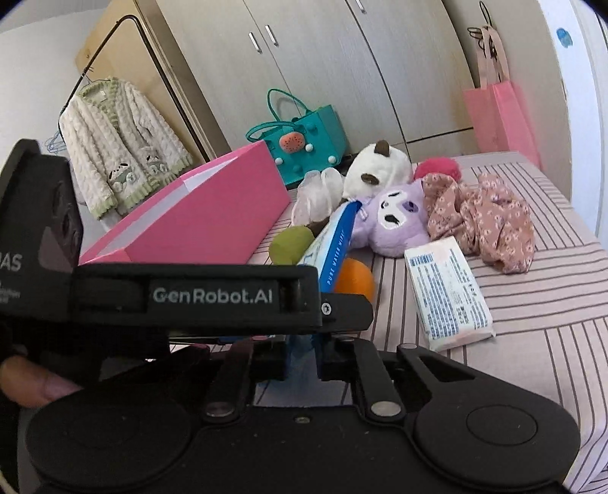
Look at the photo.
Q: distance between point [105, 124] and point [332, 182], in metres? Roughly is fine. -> Somewhere around 1.19 meters.
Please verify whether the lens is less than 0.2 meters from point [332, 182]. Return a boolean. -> False
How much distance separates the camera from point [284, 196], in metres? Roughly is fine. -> The depth is 0.43 meters.
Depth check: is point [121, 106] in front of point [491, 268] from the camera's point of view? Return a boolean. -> False
